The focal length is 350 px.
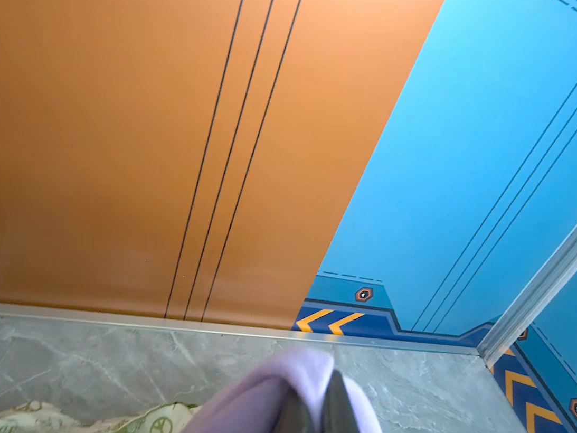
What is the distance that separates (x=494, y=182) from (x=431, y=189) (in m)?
0.142

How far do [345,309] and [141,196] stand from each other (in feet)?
1.636

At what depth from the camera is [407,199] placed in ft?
2.245

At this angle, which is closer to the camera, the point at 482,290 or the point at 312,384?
the point at 312,384

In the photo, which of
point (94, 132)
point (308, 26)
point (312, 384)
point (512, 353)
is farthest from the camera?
point (512, 353)

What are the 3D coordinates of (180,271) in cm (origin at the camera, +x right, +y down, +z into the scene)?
(-20.2, 9.4, 70.9)

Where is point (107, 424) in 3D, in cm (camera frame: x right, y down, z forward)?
(-23.3, 25.2, 50.9)

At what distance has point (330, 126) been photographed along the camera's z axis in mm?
579

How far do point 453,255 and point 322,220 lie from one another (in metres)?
0.340

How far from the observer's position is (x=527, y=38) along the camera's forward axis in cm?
53.1

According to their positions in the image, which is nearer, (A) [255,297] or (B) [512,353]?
(A) [255,297]

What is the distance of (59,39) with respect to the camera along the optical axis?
46.9 centimetres

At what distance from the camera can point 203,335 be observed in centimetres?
74.0

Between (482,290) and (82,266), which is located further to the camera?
(482,290)

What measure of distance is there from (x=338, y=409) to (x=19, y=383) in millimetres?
671

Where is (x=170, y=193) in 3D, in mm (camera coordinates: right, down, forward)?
(-193, -38, 613)

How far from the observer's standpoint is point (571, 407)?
78.6 centimetres

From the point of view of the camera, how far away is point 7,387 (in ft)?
1.877

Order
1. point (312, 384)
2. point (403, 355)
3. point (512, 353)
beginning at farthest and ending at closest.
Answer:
1. point (512, 353)
2. point (403, 355)
3. point (312, 384)

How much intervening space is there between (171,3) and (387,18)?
298 millimetres

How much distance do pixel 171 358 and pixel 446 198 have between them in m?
0.597

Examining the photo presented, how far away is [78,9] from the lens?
45.1cm

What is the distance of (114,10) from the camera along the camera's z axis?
45.6cm
